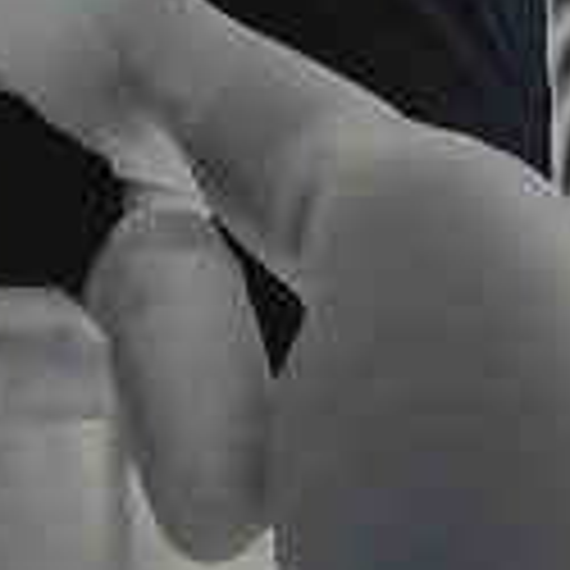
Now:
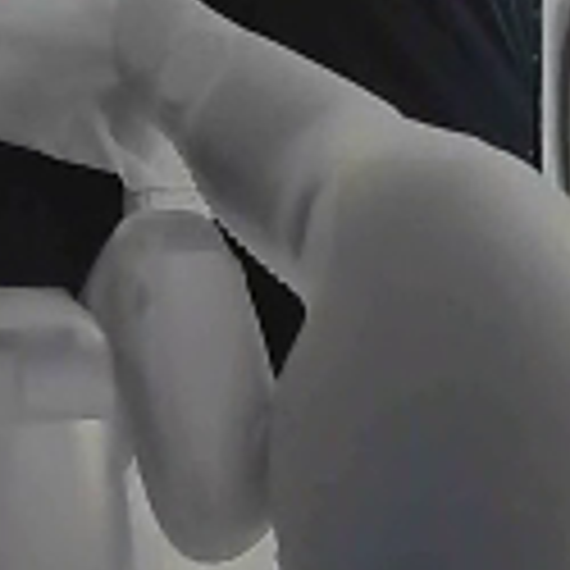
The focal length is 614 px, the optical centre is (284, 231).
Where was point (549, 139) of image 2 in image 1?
[559, 161]
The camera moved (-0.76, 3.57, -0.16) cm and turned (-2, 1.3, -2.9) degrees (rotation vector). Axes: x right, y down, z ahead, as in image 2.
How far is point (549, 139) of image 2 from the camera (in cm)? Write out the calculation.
Match in image 1: (559, 161)
Lens distortion: too large to triangulate
Estimated depth ≈ 145.8 cm
